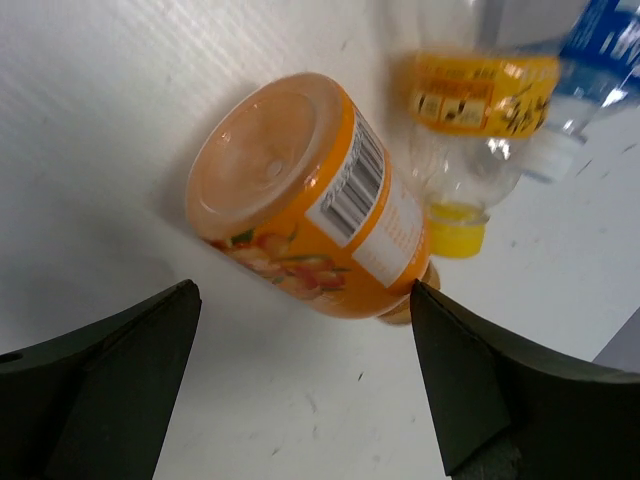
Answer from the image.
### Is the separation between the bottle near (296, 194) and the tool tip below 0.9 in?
no

